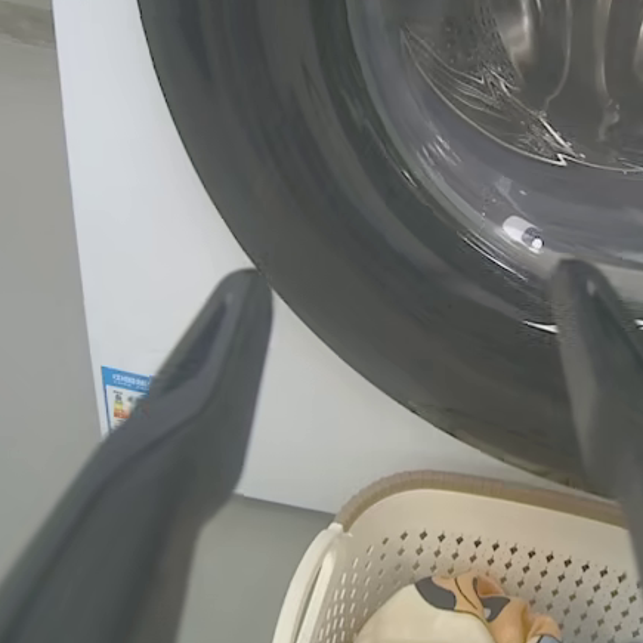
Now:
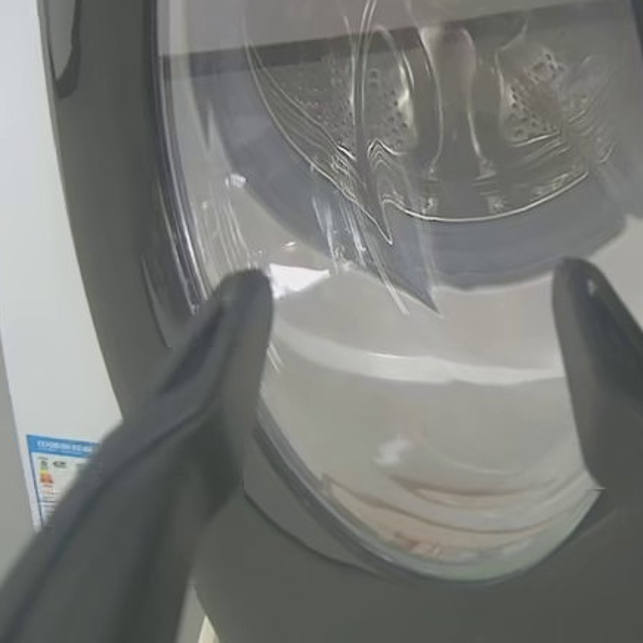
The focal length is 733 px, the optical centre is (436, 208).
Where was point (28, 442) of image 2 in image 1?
[103, 373]
